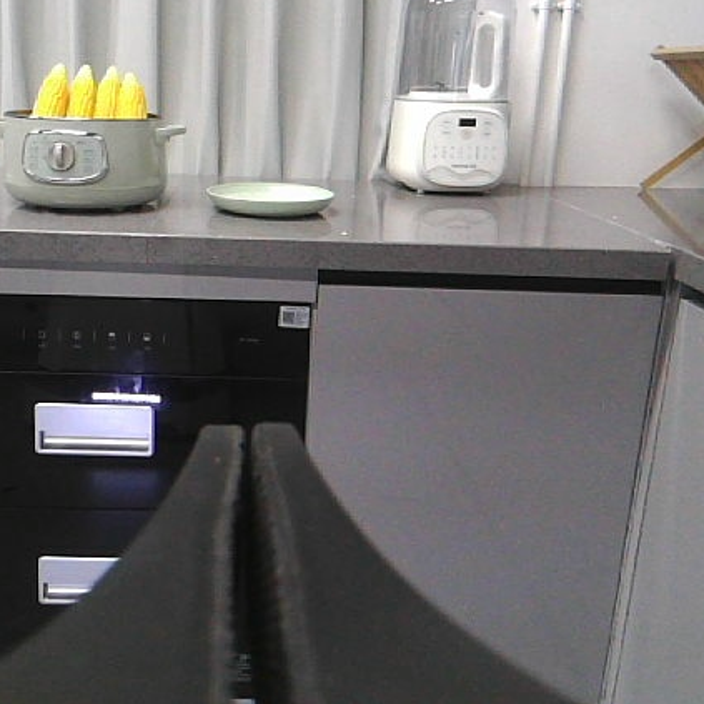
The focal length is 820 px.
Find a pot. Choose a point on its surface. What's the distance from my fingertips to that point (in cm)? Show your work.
Where the fingertips would meet: pixel (249, 485), depth ≈ 12.0 cm
Pot: pixel (64, 163), depth ≈ 114.0 cm
Ahead = object depth - fingertip depth = 114.0 - 12.0 = 102.0 cm
Right of the fingertips ≈ -25.6 cm
Down from the fingertips ≈ -19.1 cm
Total distance = √(ahead² + right² + down²) = √(102.0² + (-25.6)² + (-19.1)²) = 106.9 cm
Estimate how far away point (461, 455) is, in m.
1.149
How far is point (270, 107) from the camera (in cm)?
163.3
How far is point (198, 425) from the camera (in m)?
1.147
